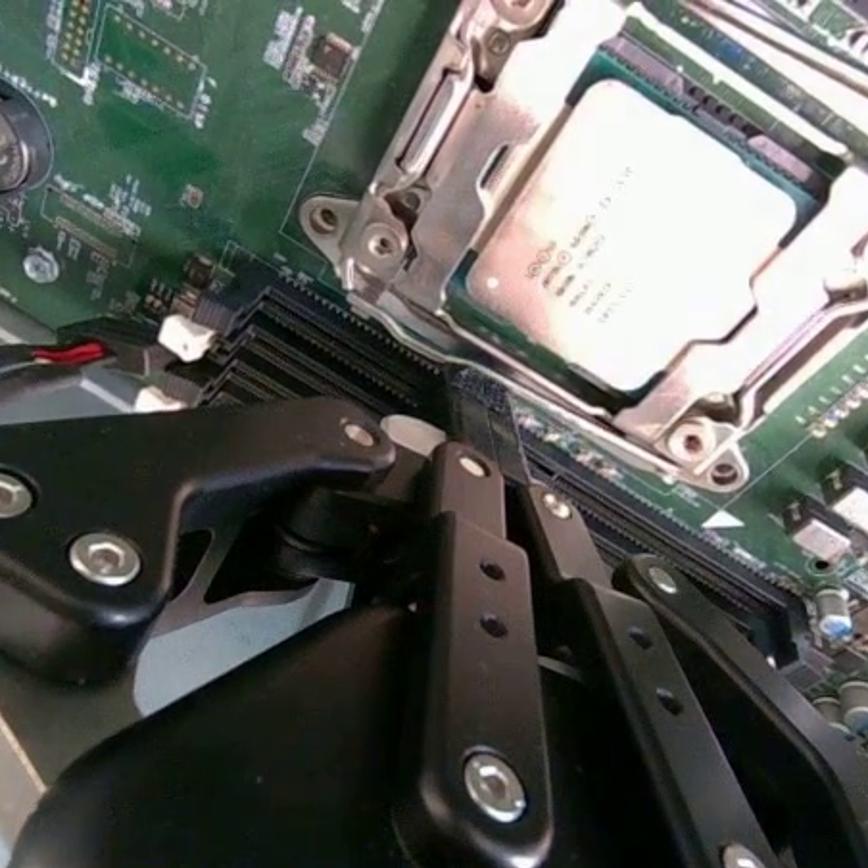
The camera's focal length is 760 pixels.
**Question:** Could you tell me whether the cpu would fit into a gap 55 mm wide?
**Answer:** yes

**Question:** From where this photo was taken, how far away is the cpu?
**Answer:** 121 mm

